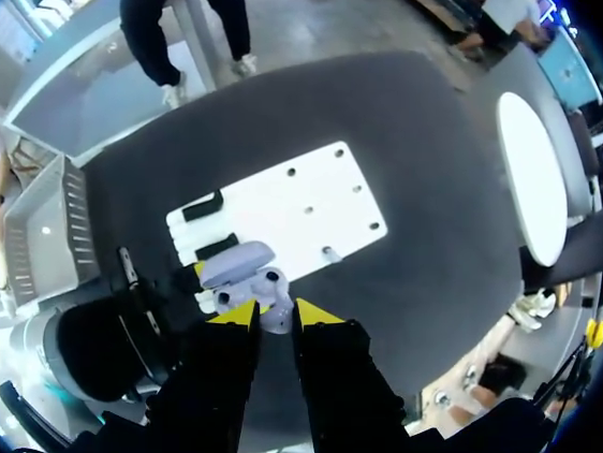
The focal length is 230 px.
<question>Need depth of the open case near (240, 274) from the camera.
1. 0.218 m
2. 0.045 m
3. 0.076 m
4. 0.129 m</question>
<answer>4.</answer>
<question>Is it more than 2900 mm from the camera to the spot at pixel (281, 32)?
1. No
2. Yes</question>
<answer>1.</answer>
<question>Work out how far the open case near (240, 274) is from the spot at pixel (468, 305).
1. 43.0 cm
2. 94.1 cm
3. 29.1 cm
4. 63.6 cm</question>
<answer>1.</answer>
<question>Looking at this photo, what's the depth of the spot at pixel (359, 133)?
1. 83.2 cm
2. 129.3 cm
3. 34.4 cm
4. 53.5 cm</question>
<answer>3.</answer>
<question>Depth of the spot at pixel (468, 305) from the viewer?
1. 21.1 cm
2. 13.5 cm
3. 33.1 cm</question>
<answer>3.</answer>
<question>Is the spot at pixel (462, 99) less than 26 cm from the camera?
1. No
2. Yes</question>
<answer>1.</answer>
